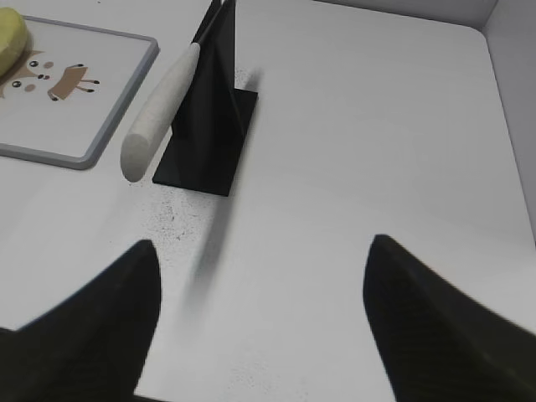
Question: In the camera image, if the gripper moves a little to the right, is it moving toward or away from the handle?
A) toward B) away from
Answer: B) away from

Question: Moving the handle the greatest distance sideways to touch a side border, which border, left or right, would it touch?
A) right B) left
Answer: A) right

